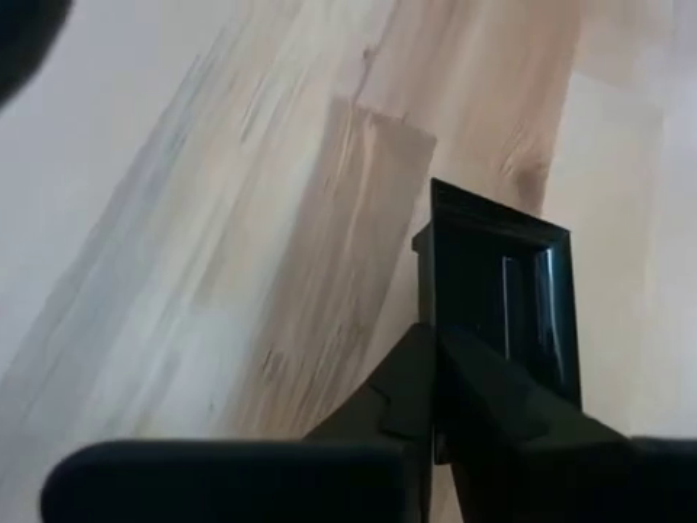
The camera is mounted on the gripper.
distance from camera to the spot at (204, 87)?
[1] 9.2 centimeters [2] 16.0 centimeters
2
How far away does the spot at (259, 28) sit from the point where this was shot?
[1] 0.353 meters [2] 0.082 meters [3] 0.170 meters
3
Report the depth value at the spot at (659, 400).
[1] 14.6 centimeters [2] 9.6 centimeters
1
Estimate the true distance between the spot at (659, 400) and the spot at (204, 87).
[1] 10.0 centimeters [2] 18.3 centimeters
2
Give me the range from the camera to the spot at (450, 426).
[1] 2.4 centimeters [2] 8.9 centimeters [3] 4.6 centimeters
2
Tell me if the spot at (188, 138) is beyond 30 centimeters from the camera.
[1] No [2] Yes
1
